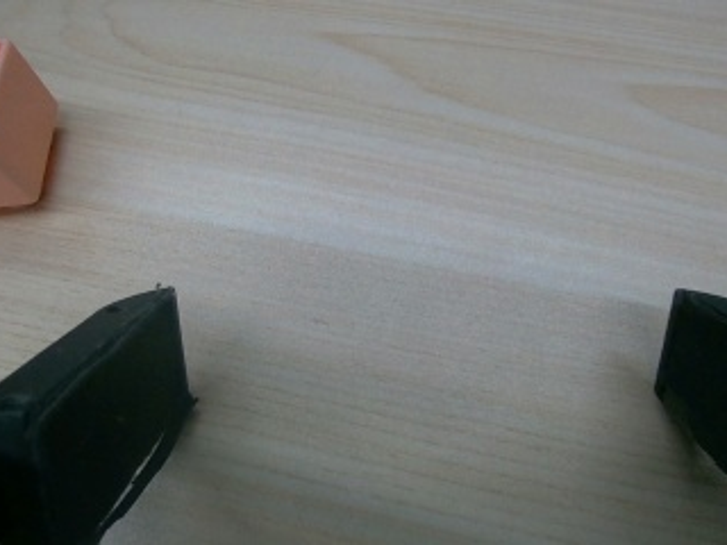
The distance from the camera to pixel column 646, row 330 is 10.1 centimetres.
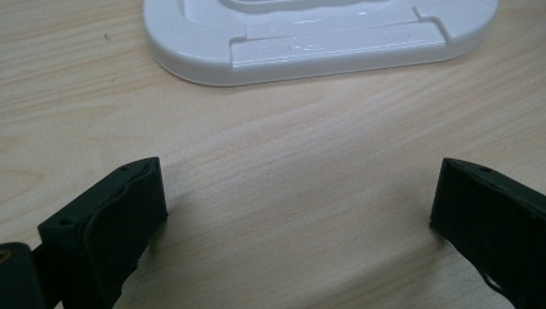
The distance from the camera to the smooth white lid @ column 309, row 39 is 12.0 centimetres.
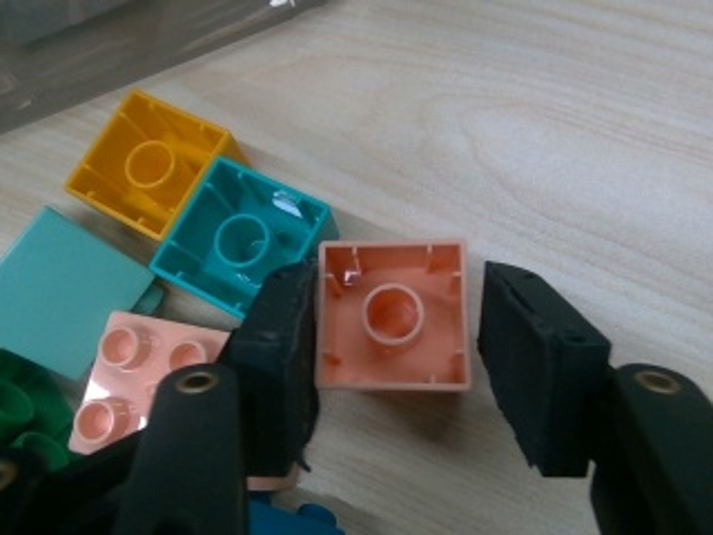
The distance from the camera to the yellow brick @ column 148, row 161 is 12.4 centimetres.
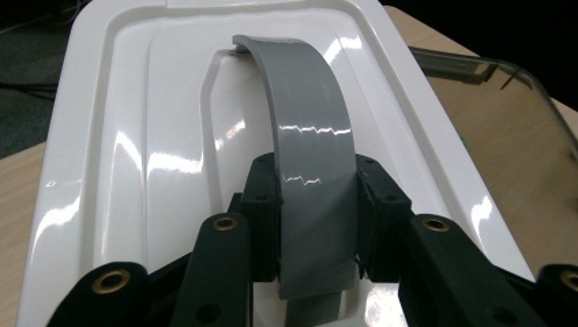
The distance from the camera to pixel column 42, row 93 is 121.9 centimetres.
